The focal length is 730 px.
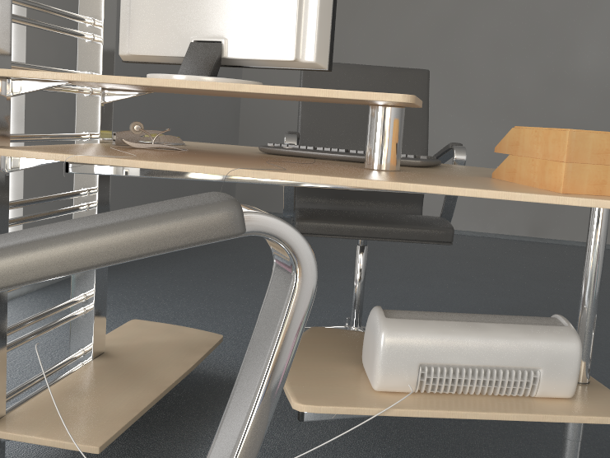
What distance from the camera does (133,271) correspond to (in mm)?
3732

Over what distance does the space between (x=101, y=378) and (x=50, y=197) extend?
482mm

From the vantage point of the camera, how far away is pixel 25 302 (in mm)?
3031

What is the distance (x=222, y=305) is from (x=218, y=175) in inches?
69.6

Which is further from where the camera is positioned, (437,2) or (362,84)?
(437,2)

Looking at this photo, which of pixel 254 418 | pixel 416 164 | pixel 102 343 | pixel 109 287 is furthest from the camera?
pixel 109 287

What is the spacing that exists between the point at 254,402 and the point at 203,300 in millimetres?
2865

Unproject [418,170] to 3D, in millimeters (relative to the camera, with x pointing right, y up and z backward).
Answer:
(265, 138, -1698)

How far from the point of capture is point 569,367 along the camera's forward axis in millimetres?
1516

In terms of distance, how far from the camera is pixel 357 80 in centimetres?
270

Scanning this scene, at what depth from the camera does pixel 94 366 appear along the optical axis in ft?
6.44

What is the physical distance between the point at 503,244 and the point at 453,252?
27.6 inches

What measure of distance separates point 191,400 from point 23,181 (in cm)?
148

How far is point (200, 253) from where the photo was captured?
432 cm

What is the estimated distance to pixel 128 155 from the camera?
1.52 metres

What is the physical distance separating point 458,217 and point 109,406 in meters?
4.46

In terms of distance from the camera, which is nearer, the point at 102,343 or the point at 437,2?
the point at 102,343

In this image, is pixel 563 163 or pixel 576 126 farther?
pixel 576 126

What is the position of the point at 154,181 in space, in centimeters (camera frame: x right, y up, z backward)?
(-92, 29, -446)

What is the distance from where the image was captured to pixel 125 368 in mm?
1967

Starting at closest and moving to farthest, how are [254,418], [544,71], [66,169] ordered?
1. [254,418]
2. [66,169]
3. [544,71]

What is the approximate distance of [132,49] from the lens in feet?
5.33

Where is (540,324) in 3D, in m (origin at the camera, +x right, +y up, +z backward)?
(0.51, -0.21, -1.56)
